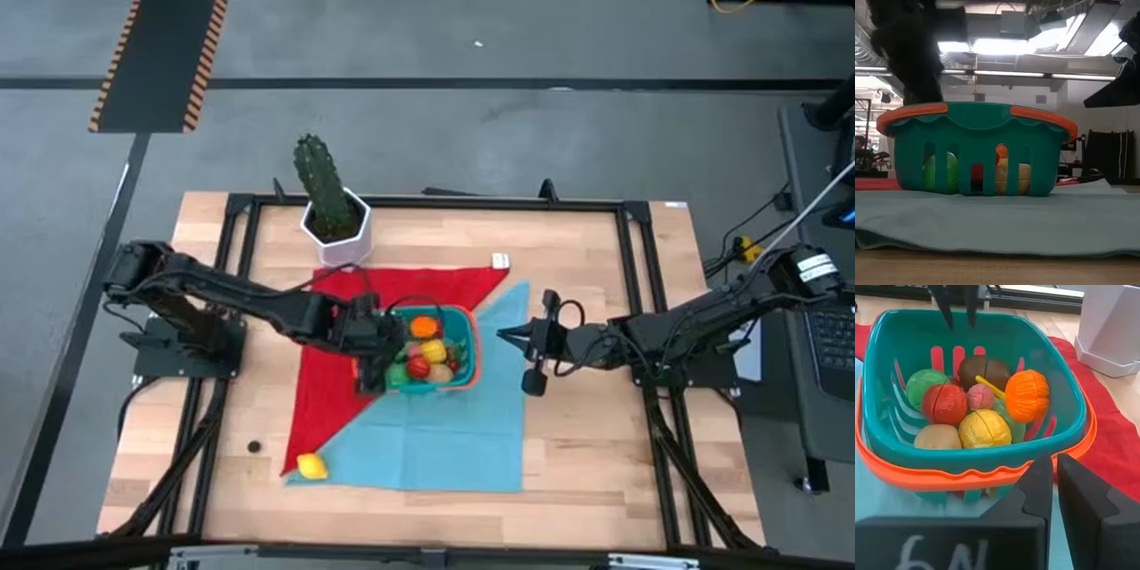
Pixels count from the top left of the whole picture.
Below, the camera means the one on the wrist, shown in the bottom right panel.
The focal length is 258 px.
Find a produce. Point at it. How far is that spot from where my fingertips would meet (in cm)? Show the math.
Where the fingertips would meet: pixel (1054, 470), depth ~ 10.9 cm
Produce: pixel (983, 396), depth ~ 26.3 cm
Forward = object depth - fingertip depth = 26.3 - 10.9 = 15.4 cm
Right of the fingertips ~ -5.9 cm
Down from the fingertips ~ -4.9 cm
Distance = sqrt(forward**2 + right**2 + down**2) = sqrt(15.4**2 + (-5.9)**2 + (-4.9)**2) = 17.2 cm
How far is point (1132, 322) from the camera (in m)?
0.38
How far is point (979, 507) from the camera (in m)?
0.23
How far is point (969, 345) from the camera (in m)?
0.33
